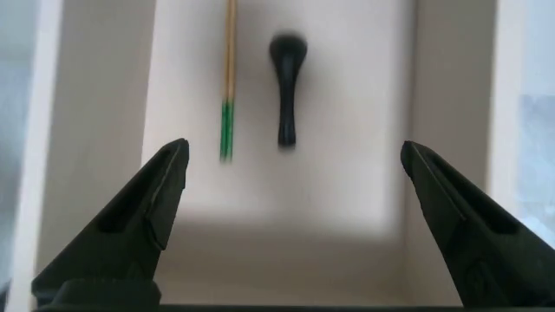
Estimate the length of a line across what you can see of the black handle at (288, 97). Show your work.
True span ≈ 13.7 cm
Opposite edges: (288, 35), (288, 146)
Span in the image = 146 − 35 = 111 px
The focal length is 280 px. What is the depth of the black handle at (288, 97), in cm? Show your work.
Distance = focal length × true span ÷ span in the image = 280 × 13.7 ÷ 111 = 34.6 cm
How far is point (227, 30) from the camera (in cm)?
36.7
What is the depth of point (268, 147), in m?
0.367
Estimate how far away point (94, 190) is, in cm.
28.0
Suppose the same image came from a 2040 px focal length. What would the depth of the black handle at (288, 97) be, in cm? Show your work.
Distance = focal length × true span ÷ span in the image = 2040 × 13.7 ÷ 111 = 251.8 cm
